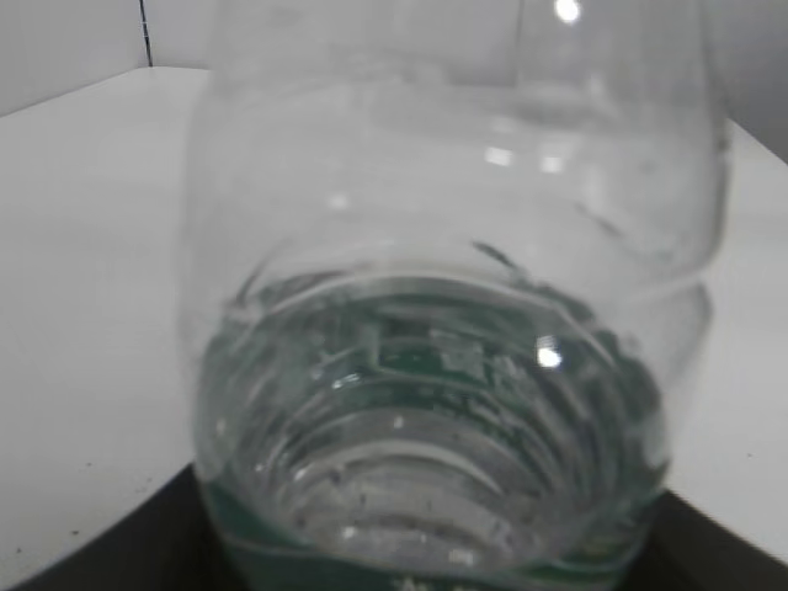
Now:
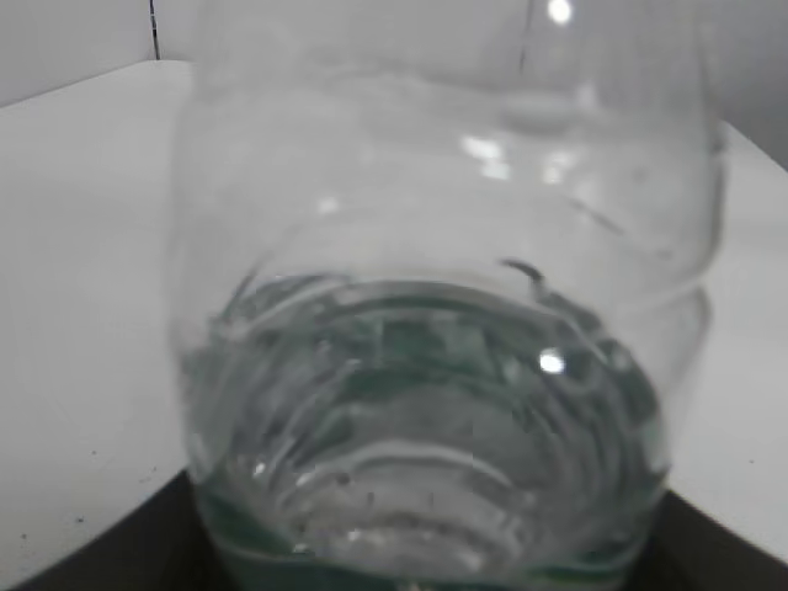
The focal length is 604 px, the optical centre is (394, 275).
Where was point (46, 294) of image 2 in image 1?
[41, 303]
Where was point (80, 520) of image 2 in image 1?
[76, 532]
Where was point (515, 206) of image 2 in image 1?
[512, 204]
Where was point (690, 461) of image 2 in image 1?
[692, 457]
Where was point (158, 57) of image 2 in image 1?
[151, 64]
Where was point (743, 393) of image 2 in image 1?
[745, 387]
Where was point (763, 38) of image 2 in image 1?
[759, 30]
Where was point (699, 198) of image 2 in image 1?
[698, 192]
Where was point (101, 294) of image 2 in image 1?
[96, 302]
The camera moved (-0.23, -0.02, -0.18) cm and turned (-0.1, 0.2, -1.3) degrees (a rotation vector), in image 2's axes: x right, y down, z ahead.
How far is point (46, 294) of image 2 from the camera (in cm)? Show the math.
Same point in image 1: (41, 303)
Lens distortion: small
Corrected for the turn = (41, 303) rotated by (0.1, -0.2, 1.3) degrees = (38, 294)
Disparity in x = 38 - 46 = -8 px, too small to triangulate
Estimated depth: about 24.8 cm
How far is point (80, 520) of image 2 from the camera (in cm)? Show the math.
Same point in image 1: (76, 532)
Lens distortion: small
Corrected for the turn = (76, 532) rotated by (0.1, -0.2, 1.3) degrees = (68, 524)
Disparity in x = 68 - 80 = -12 px
Pixels from centre = 68 - 394 = -326 px
Depth = (focal length * move right - pixels from centre * move ahead) / disparity = (604 * (-0.23) - (-326) * (-0.18)) / (-12) = (-138.92 - 58.68) / (-12) = -197.6 / (-12) = 16.5 cm
